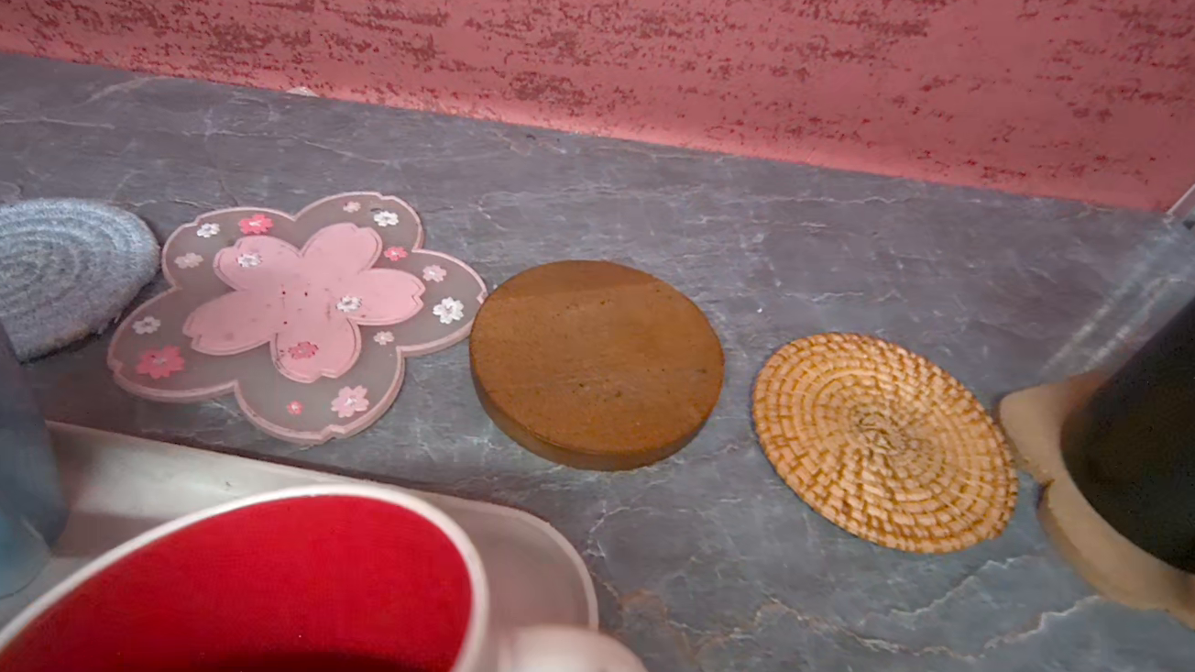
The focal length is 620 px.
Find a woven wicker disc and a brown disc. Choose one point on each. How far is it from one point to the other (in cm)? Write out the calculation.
Woven wicker disc: at (879, 437), depth ≈ 25.8 cm
Brown disc: at (598, 353), depth ≈ 26.5 cm
Gap in the image plane ≈ 12.2 cm
Depth gap = 26.5 - 25.8 = 0.7 cm
Distance = sqrt(gap in the image plane^2 + depth gap^2) = sqrt(12.2^2 + 0.7^2) = 12.2 cm
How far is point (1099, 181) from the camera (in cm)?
43.3
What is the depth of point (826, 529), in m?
0.23
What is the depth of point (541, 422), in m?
0.24
